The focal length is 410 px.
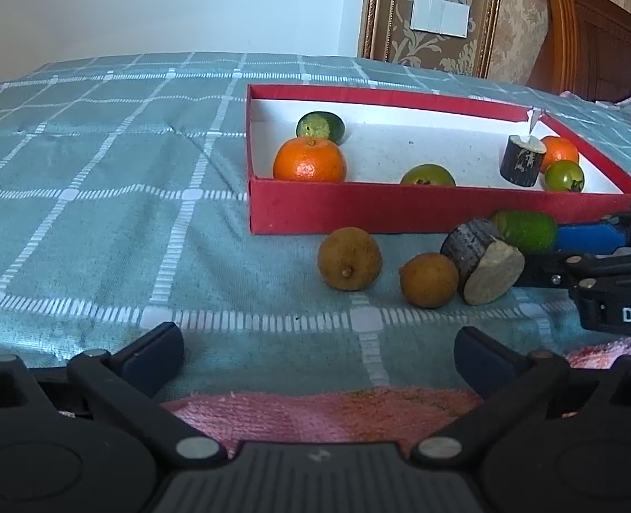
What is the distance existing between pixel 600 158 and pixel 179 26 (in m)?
0.810

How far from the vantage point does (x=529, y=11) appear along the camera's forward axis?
968mm

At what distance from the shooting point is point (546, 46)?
38.92 inches

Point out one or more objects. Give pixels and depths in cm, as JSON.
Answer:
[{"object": "pink towel", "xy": [320, 414], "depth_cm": 12.3}]

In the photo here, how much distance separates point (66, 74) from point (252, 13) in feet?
1.524

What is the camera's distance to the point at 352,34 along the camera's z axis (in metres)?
0.836

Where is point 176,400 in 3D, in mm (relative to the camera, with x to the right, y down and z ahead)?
(-45, 47, 124)

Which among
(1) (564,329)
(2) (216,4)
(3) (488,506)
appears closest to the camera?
(3) (488,506)

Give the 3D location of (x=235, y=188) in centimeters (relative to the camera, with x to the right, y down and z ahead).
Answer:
(-5.1, -4.3, 26.0)

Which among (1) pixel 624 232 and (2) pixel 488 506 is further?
(1) pixel 624 232

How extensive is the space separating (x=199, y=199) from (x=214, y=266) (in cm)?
6.6

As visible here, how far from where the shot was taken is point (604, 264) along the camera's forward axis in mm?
143

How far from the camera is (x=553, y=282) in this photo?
0.172 metres

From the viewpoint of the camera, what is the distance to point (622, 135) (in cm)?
54.2

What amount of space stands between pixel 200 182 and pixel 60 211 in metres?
0.095

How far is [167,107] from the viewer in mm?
376

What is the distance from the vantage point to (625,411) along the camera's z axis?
0.060m

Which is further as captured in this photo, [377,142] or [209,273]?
[377,142]
